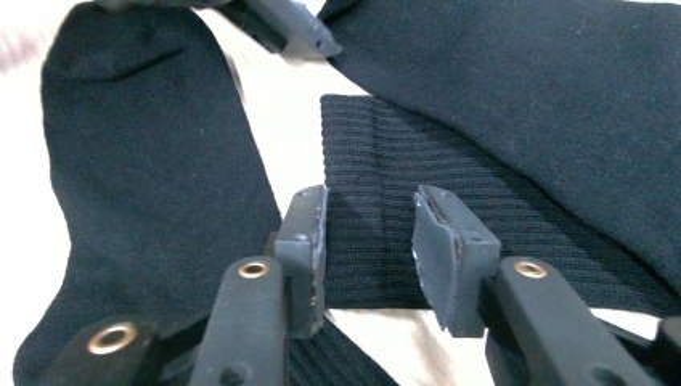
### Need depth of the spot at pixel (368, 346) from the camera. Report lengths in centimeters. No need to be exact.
The spot at pixel (368, 346) sits about 11cm away.

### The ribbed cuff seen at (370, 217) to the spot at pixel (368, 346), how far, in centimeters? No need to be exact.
About 4cm, straight-line.

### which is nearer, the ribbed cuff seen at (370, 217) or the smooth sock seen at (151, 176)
Going with the ribbed cuff.

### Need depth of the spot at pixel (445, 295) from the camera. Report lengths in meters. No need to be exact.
I'd say 0.07m.

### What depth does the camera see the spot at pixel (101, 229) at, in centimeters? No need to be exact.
Maybe 11cm.

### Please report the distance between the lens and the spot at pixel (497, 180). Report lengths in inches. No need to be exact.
Somewhere near 4in.

